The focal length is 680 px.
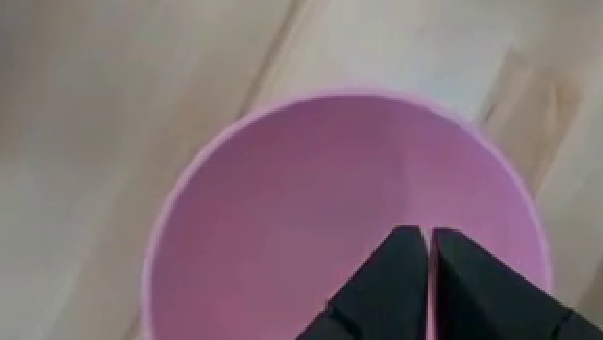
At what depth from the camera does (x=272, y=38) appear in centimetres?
31.2

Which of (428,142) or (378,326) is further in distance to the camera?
(428,142)

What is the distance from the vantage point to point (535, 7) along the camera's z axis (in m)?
0.314

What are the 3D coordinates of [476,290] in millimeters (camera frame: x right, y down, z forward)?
(21, 14, 80)

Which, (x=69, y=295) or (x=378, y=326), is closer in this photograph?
(x=378, y=326)

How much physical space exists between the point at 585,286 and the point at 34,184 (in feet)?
0.857

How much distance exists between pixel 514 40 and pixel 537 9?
0.019 metres

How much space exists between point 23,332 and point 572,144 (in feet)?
0.878

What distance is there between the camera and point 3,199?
31.2 cm

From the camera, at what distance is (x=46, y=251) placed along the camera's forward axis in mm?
314

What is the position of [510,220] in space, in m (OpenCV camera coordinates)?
(0.082, 0.019, 0.259)

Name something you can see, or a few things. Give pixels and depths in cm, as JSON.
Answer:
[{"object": "pink bowl", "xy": [301, 236], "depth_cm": 31.2}]

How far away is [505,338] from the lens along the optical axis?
6.7 centimetres

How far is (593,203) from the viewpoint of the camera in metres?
0.319

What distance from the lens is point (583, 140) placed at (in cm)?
31.8

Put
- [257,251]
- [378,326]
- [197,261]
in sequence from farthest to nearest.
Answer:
[257,251]
[197,261]
[378,326]

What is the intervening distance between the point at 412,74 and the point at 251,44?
76 mm

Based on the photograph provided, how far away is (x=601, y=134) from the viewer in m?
0.318
